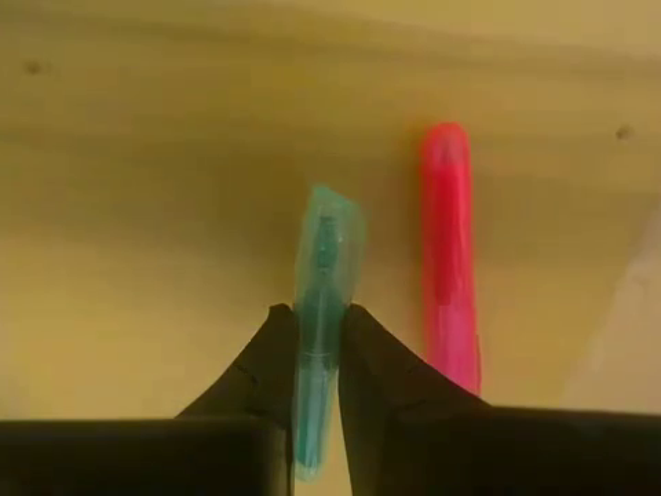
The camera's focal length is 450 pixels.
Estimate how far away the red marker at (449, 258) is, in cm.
10.6
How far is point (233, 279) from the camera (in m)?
0.119
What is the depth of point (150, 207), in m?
0.111
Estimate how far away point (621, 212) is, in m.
0.111
